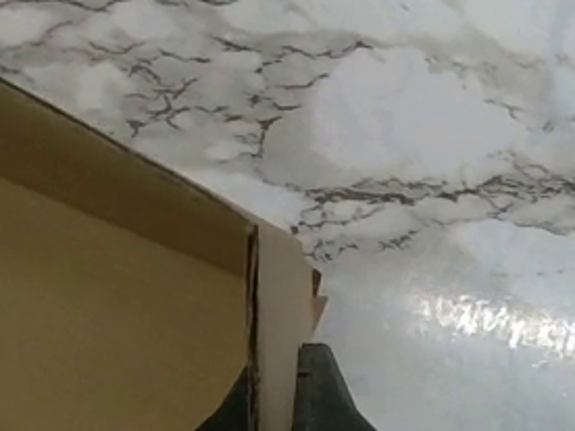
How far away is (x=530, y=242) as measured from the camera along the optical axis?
9.83 inches

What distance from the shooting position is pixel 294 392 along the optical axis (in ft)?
0.384

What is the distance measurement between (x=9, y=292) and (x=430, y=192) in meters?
0.133

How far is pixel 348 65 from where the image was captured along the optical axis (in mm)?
264

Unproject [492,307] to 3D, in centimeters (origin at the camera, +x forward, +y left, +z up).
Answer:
(24.7, -6.3, -2.8)

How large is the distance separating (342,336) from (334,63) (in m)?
0.087

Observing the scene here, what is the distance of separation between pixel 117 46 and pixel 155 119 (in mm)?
28

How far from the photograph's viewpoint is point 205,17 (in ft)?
0.886

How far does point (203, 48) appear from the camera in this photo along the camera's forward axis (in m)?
0.268

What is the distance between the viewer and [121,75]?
26.9 centimetres

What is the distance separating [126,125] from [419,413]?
12.9 cm

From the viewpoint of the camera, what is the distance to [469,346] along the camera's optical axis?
0.805ft

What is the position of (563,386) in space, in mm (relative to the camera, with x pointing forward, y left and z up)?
(241, -84, -52)

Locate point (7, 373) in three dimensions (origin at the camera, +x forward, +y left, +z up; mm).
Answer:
(250, 85, -48)

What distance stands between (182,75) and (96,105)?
29 mm

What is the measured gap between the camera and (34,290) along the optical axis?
0.828 feet

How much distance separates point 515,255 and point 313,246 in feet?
0.205

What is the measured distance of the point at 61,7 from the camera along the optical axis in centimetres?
27.4
